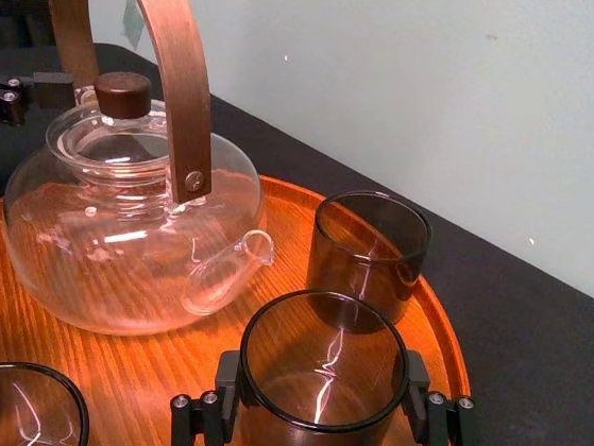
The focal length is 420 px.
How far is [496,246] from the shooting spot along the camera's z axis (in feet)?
1.088

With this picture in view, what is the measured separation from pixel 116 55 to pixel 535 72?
579 millimetres

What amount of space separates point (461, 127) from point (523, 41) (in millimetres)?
74

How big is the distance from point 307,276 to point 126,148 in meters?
0.131

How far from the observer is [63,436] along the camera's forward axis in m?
0.174

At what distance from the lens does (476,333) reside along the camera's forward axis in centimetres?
25.5

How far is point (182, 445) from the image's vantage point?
137mm

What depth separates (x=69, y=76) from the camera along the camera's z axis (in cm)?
23.3

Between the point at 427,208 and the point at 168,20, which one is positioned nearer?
the point at 168,20

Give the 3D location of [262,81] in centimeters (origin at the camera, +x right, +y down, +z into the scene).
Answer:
(-4.0, -16.7, 50.0)

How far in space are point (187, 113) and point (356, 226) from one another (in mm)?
132

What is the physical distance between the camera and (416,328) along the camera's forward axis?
0.247m

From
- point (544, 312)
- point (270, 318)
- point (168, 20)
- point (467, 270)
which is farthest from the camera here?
point (467, 270)

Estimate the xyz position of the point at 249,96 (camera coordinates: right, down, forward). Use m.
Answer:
(-0.059, -0.158, 0.527)

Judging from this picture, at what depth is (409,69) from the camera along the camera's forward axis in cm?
35.9

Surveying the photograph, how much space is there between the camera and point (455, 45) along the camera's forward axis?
32.3 centimetres

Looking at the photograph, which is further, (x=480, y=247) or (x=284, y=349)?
(x=480, y=247)

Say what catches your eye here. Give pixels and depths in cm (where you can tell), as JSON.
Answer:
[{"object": "glass", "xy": [322, 358]}, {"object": "teapot spout", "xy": [234, 267], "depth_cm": 21.0}]
